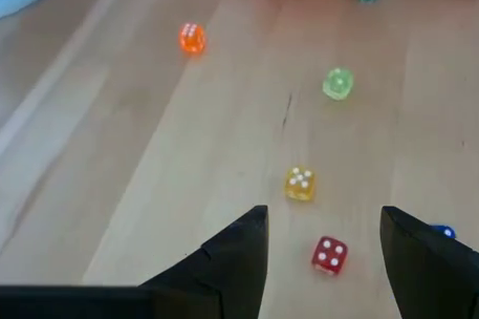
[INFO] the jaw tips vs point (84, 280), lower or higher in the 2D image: Higher
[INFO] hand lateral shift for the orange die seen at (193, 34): Left 7.6cm
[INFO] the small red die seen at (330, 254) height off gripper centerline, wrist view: Down 4.5cm
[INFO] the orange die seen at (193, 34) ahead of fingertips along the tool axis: 14.7cm
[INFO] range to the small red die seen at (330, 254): 16.8cm
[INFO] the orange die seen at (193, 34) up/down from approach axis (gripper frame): Up 5.9cm
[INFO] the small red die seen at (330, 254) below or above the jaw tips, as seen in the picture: Below
